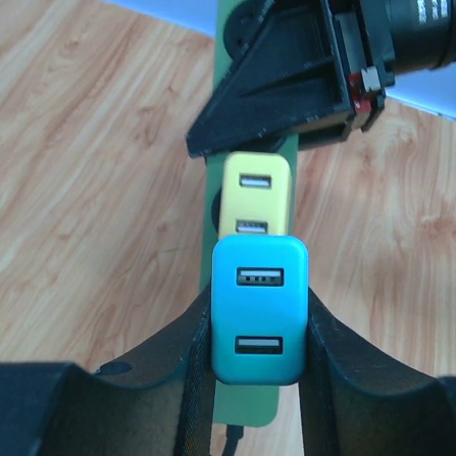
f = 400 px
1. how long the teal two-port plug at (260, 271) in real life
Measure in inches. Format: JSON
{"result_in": 1.5}
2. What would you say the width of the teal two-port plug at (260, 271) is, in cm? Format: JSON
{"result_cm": 2.5}
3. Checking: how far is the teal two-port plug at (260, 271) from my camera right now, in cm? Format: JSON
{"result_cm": 10.3}
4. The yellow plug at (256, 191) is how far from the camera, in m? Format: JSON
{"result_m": 0.153}
